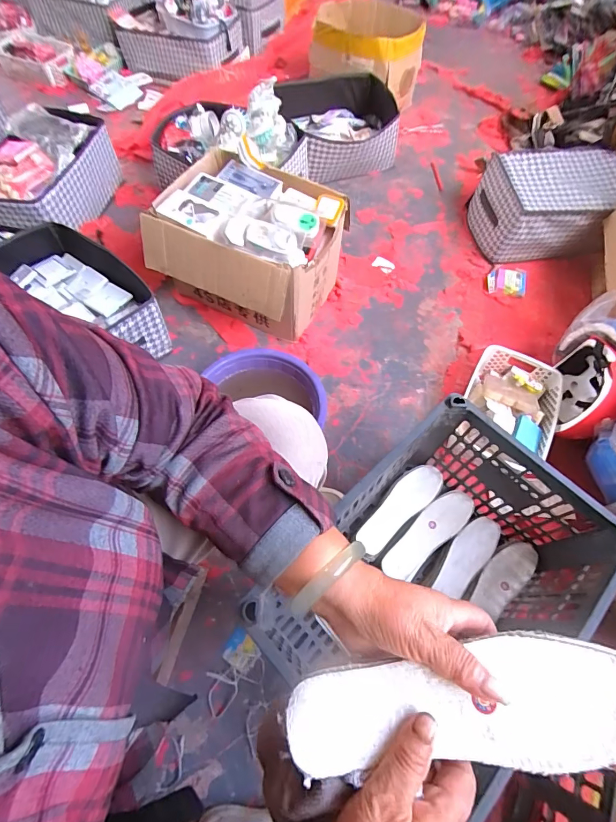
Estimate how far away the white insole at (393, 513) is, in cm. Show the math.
Edges: (437, 469), (362, 545)
True span ~ 21.9 cm
Apparent span = sqrt((437 - 362)**2 + (545 - 469)**2) = 107 px
Focal length ~ 390 px
Distance from the camera = focal length * true span / apparent span = 390 * 21.9 / 107 = 79.8 cm
